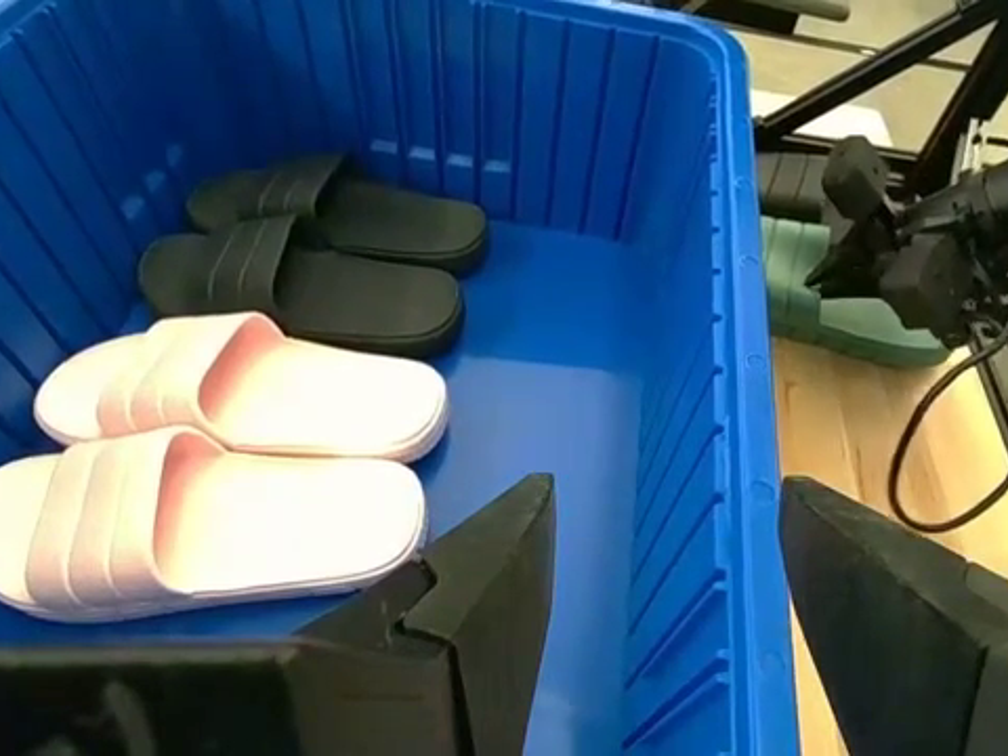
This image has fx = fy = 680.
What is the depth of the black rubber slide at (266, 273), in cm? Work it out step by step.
Actual span ≈ 22.9 cm
Opposite edges: (146, 253), (463, 306)
Apparent span = sqrt((463 - 146)^2 + (306 - 253)^2) = 321 px
Distance from the camera = focal length * actual span / apparent span = 680 * 22.9 / 321 = 48.5 cm
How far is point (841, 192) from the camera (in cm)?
48.0
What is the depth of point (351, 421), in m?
0.440
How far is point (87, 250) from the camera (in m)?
0.433
